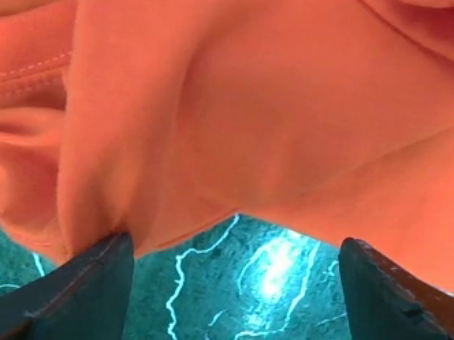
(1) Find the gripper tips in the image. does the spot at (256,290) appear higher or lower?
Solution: Lower
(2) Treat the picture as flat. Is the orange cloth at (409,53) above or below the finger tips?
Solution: Above
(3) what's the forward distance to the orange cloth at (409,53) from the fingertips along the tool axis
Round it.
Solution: 5 cm
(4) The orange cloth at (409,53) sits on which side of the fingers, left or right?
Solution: Right
